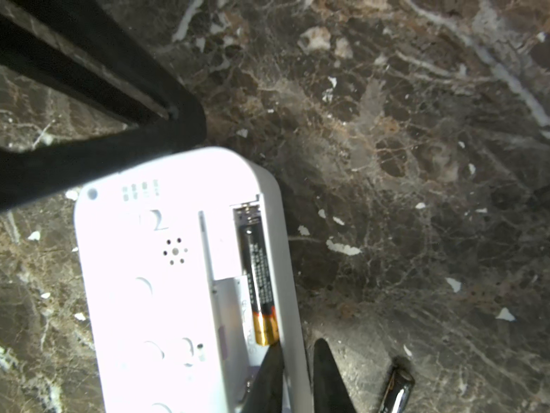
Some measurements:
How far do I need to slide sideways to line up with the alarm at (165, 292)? left 4.8cm
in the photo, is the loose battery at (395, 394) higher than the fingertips no
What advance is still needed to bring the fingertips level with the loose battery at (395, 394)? 0.6cm
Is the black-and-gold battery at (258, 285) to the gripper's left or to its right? left
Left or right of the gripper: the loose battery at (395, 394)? right
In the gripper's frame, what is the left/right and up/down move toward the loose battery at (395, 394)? right 4.9cm and down 3.7cm
